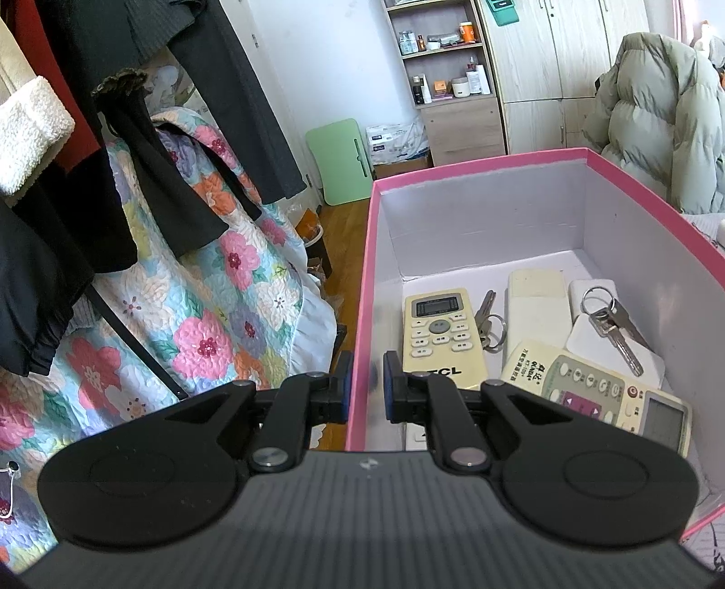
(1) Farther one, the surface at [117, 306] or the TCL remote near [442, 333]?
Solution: My answer is the surface at [117, 306].
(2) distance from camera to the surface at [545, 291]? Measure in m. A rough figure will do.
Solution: It's about 0.25 m away.
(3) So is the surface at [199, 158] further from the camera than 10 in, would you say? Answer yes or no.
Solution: Yes
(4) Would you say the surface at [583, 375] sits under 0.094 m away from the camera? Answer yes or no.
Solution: No
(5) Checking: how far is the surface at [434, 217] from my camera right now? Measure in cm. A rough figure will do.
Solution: I'd estimate 29 cm.
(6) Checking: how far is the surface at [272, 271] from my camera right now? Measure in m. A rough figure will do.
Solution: I'd estimate 0.99 m.
